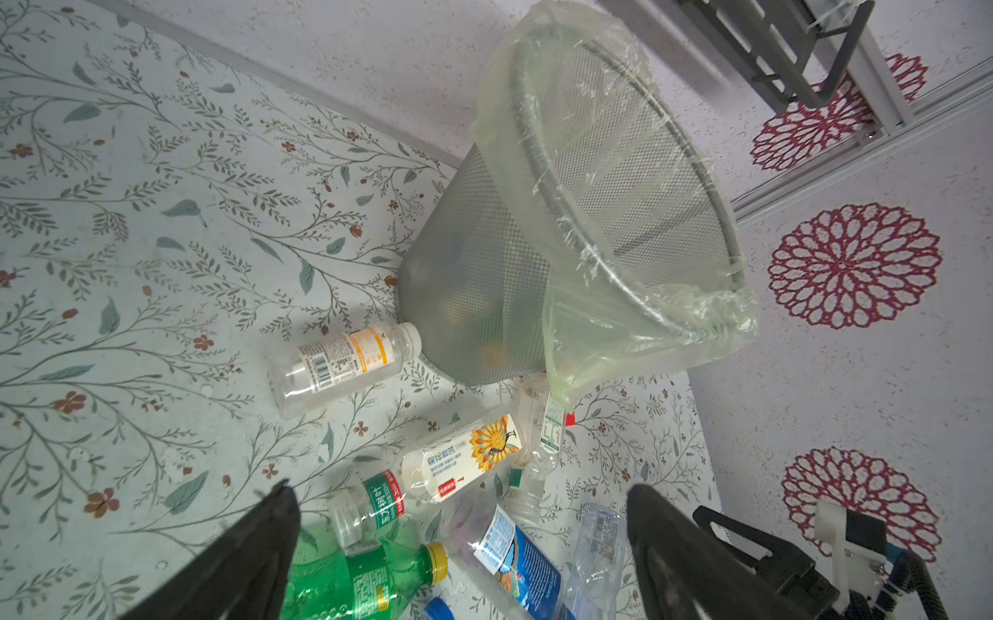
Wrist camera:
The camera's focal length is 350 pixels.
If a right-to-left scan line sweeps across the photo, does it pass the gripper before or after the green bottle at x=367, y=579?
Answer:
before
If the image is covered over from the bottom upward, is the barcode bottle at x=322, y=371 hidden before the green bottle at x=367, y=579?
Answer:
no
